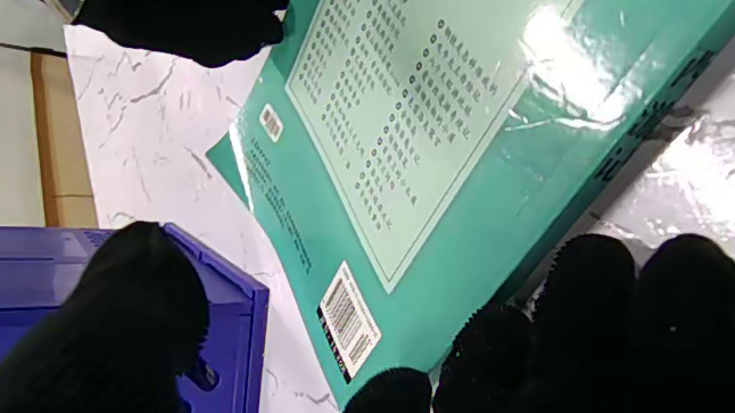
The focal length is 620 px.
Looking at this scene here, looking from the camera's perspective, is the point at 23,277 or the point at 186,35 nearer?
the point at 186,35

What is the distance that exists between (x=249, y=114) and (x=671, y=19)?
18.5 cm

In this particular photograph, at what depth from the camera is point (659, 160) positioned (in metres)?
0.12

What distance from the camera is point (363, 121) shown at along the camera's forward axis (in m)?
0.20

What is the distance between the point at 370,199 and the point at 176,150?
0.796ft

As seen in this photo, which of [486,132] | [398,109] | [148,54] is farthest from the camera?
[148,54]

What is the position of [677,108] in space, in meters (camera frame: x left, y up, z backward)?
(-0.059, 0.018, -0.119)

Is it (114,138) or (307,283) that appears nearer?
(307,283)

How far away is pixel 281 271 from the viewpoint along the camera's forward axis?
0.870ft

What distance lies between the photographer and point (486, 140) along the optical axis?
15.3 cm

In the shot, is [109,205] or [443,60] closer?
[443,60]

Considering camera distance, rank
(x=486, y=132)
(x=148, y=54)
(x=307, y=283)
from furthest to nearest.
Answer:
(x=148, y=54)
(x=307, y=283)
(x=486, y=132)

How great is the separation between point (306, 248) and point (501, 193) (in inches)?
3.73

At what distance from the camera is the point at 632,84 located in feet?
0.40

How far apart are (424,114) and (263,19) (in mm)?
94

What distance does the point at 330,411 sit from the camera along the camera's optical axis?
225 millimetres

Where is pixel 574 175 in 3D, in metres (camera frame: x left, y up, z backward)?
(-0.044, 0.006, -0.131)

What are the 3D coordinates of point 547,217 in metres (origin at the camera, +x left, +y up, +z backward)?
(-0.040, -0.003, -0.136)

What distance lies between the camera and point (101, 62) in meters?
0.63

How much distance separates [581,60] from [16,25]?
224.4cm

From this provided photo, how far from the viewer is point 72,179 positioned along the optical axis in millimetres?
930

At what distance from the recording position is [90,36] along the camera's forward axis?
2.242 feet
